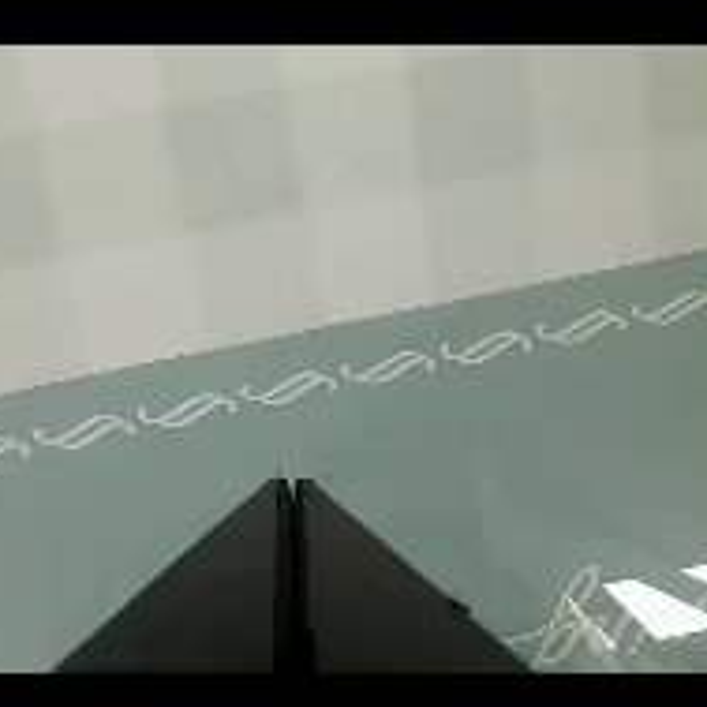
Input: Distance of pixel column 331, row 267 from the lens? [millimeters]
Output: I'd say 299 mm.
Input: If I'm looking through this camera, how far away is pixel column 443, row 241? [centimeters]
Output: Around 30.5 cm.
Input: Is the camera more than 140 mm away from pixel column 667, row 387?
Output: Yes.
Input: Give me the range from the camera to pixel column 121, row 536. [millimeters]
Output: Around 304 mm.
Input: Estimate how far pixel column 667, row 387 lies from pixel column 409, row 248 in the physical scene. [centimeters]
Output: About 11.0 cm, straight-line.
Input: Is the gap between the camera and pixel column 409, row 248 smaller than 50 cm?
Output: Yes.
